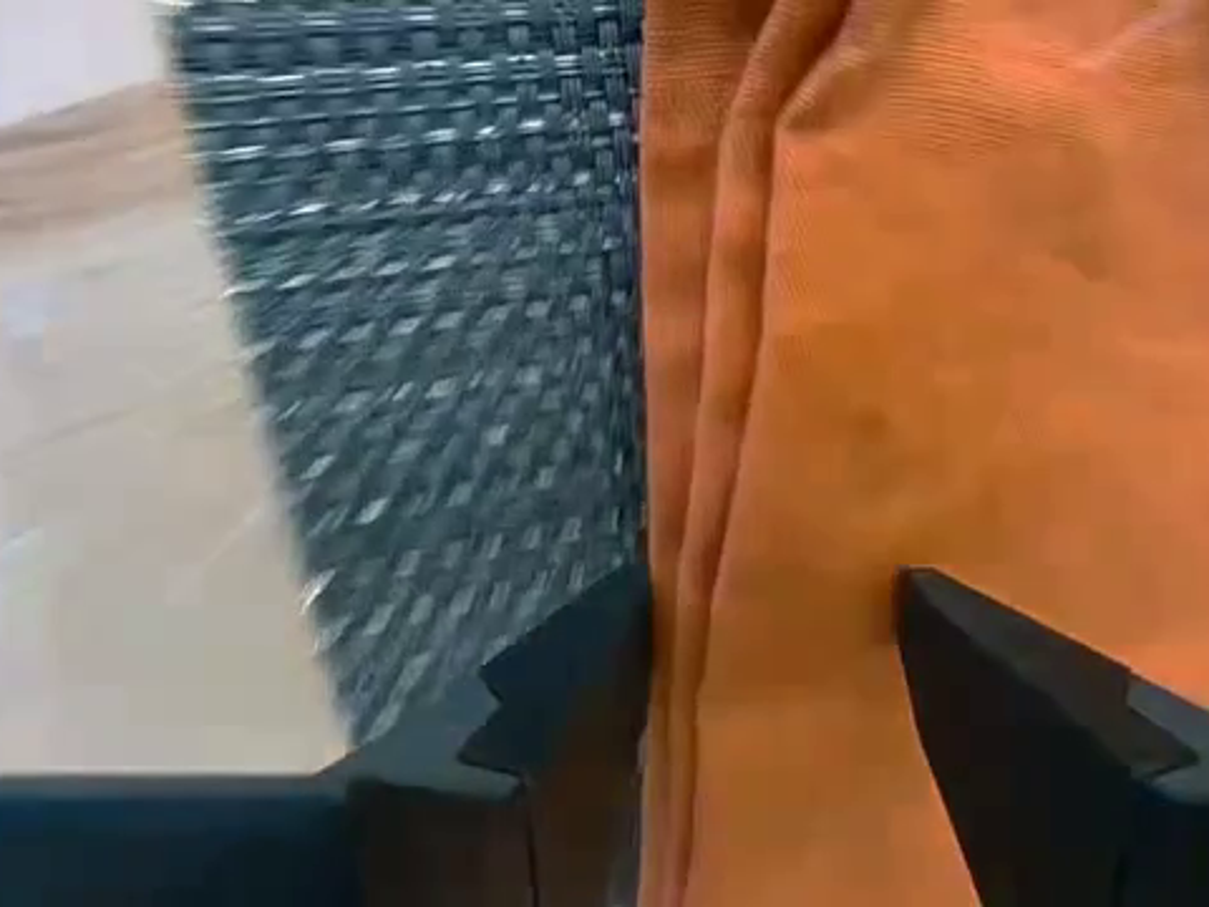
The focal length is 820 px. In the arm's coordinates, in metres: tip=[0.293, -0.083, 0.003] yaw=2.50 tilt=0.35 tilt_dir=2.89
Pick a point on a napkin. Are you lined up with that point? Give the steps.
Napkin: pixel (787, 580)
Where the gripper would land: (768, 603)
Error right in the picture ≈ 0.000 m
Error up in the picture ≈ 0.005 m
Picture right, in the arm's axes = (cos(yaw), sin(yaw)) = (cos(2.50), sin(2.50)) = (-0.801, 0.598)
Picture up, in the arm's axes = (-sin(yaw), cos(yaw)) = (-0.598, -0.801)
Move = error right · picture right + error up · picture up = 0.000 · (-0.801, 0.598) + 0.005 · (-0.598, -0.801) = (-0.003, -0.004) m
New position = tip + move = (0.293, -0.083) + (-0.003, -0.004) = (0.290, -0.087) m
Length of the move = √((-0.003)² + (-0.004)²) = 0.005 m
Lined up (within 0.02 m)? 0.005 < 0.02, so yes
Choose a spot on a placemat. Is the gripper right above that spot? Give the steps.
Placemat: pixel (437, 301)
Where the gripper would land: (768, 603)
Error right in the picture ≈ -0.039 m
Error up in the picture ≈ 0.039 m
Picture right, in the arm's axes = (cos(yaw), sin(yaw)) = (cos(2.50), sin(2.50)) = (-0.801, 0.598)
Picture up, in the arm's axes = (-sin(yaw), cos(yaw)) = (-0.598, -0.801)
Move = error right · picture right + error up · picture up = -0.039 · (-0.801, 0.598) + 0.039 · (-0.598, -0.801) = (0.008, -0.055) m
New position = tip + move = (0.293, -0.083) + (0.008, -0.055) = (0.301, -0.138) m
Length of the move = √(0.008² + (-0.055)²) = 0.056 m
Lined up (within 0.02 m)? 0.056 ≥ 0.02, so no
